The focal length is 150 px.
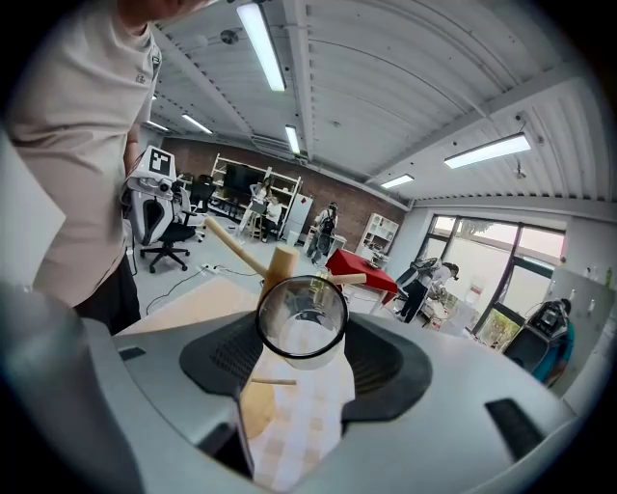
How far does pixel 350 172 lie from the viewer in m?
4.342

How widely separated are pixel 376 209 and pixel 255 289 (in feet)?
14.758

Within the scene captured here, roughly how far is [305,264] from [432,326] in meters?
2.865

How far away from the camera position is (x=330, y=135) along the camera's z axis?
272.6cm

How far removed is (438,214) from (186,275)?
578.3 cm

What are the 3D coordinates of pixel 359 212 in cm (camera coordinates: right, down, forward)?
(176.2, -105.7, 467.9)

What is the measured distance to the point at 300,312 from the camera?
10.3cm

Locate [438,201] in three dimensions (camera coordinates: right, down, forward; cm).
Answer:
(364.3, -119.4, 315.2)

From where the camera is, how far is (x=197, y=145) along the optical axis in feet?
13.955

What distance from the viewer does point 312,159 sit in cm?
438.5

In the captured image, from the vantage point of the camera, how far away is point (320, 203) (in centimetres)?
474.9

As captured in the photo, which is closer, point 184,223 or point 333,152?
point 184,223

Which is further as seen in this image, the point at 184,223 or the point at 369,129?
the point at 369,129

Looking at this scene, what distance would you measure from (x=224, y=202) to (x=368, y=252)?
192.19 inches

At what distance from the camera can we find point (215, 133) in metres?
3.849

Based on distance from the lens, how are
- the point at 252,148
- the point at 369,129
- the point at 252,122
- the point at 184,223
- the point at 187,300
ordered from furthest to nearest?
1. the point at 252,148
2. the point at 252,122
3. the point at 369,129
4. the point at 184,223
5. the point at 187,300

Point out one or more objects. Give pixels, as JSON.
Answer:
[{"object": "clear cup", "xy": [302, 323]}]

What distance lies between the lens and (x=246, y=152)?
173.02 inches
